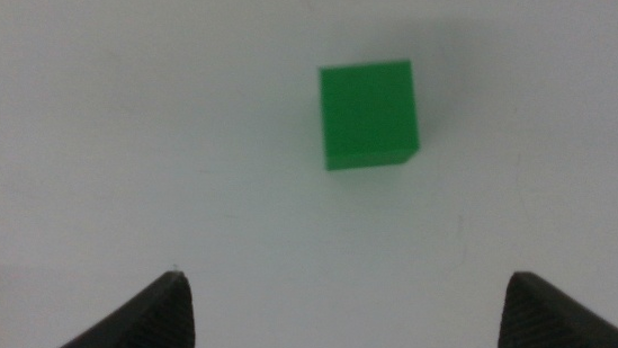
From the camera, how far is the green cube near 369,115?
10.3 inches.
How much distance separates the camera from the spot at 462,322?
11.7 inches.
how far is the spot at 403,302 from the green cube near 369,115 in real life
4.5 inches.
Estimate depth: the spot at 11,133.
12.5 inches.
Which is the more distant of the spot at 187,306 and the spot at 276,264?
The spot at 276,264.
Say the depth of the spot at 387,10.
12.8 inches.
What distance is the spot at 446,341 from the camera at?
11.6 inches.
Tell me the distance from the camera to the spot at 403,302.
11.8 inches.
